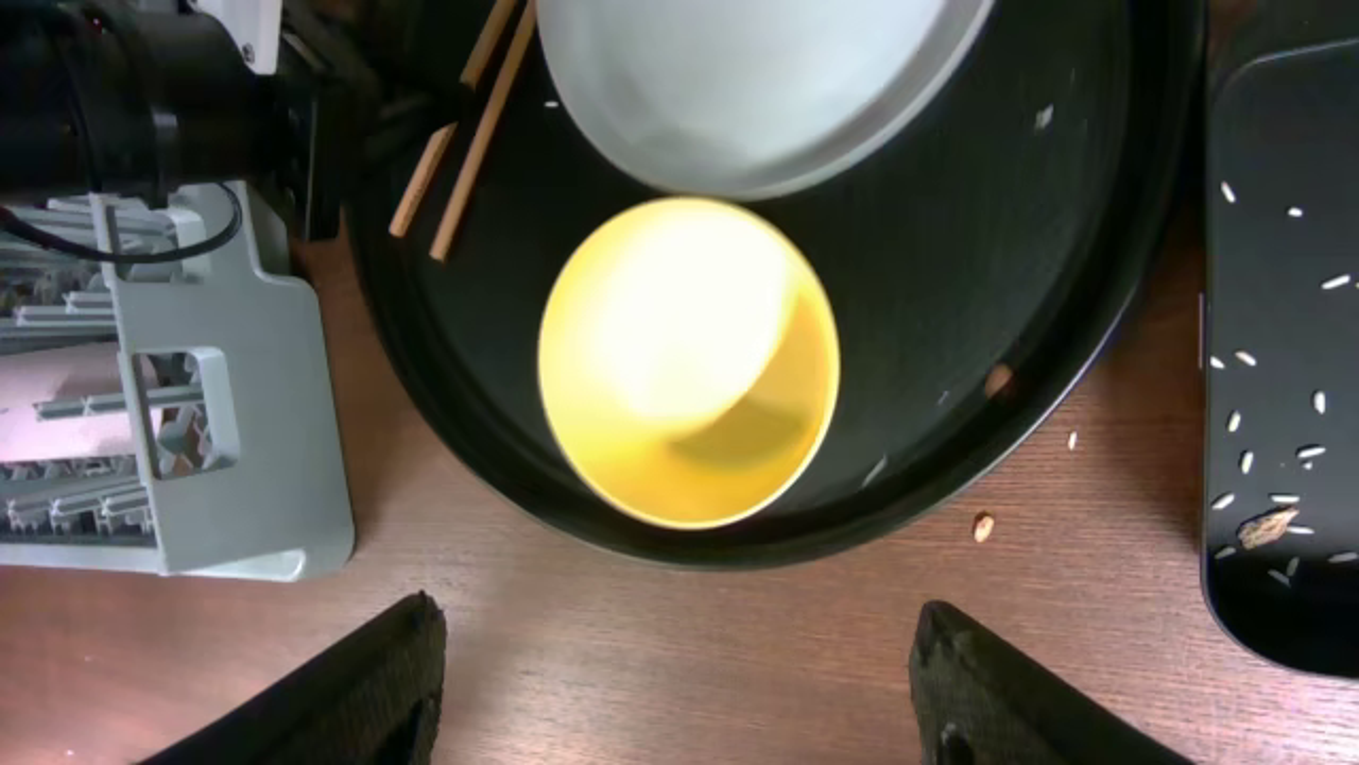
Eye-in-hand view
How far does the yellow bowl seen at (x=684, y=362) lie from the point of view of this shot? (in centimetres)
Maybe 28.4 cm.
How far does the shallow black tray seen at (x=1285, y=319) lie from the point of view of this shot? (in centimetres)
Maybe 21.0 cm.
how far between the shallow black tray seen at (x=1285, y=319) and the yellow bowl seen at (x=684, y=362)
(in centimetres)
About 19.9 cm, straight-line.
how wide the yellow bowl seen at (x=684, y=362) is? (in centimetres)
That'd be about 11.8 cm.
